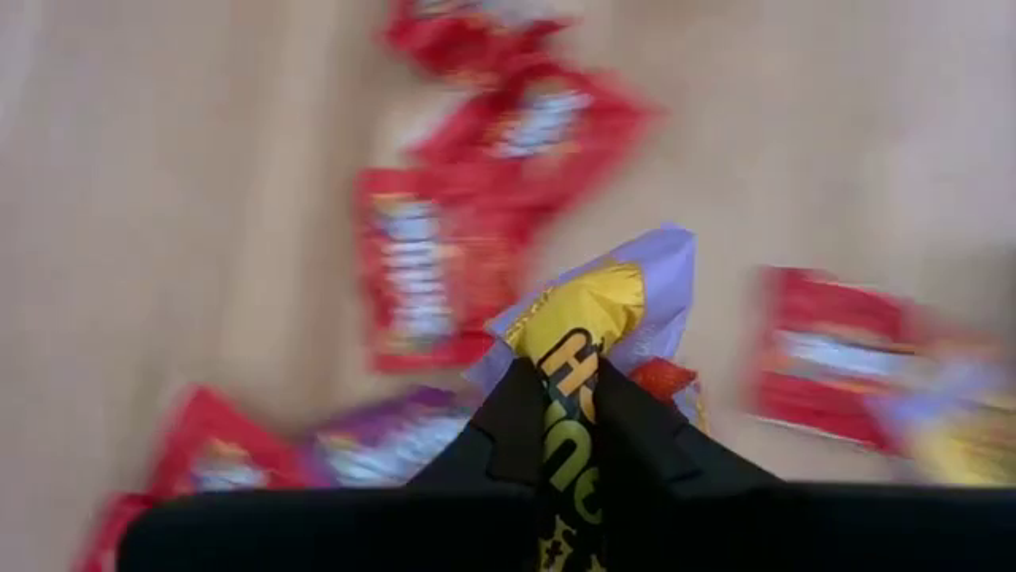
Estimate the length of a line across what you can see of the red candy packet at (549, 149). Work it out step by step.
True size ≈ 5.8 cm
Edge pixels: (490, 90), (589, 189)
Apparent size = √((589 - 490)² + (189 - 90)²) = 140 px
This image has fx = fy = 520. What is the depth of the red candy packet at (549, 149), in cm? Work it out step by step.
Distance = focal length × true size / apparent size = 520 × 5.8 / 140 = 21.5 cm
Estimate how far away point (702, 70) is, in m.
0.241
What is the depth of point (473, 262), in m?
0.202
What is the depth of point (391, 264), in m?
0.197
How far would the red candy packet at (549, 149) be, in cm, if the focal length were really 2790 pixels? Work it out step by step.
Distance = focal length × true size / apparent size = 2790 × 5.8 / 140 = 115.6 cm
